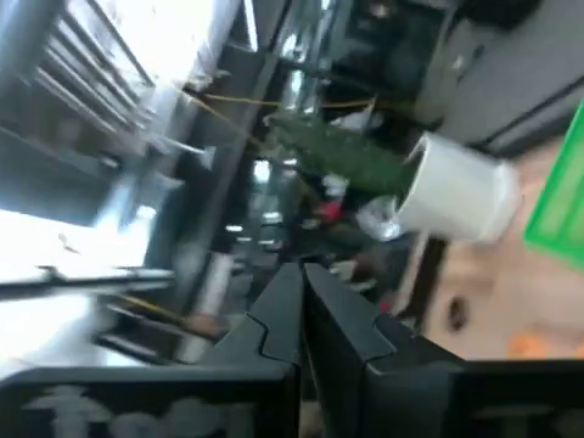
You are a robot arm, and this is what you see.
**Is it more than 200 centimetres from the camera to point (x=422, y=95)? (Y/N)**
Y.

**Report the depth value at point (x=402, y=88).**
471.4 centimetres.

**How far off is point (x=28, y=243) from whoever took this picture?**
259.8 centimetres.

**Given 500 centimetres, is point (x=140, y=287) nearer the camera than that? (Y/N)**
Y.

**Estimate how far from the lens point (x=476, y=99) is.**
360.7 centimetres.

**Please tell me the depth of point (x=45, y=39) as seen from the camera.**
233.8 centimetres.

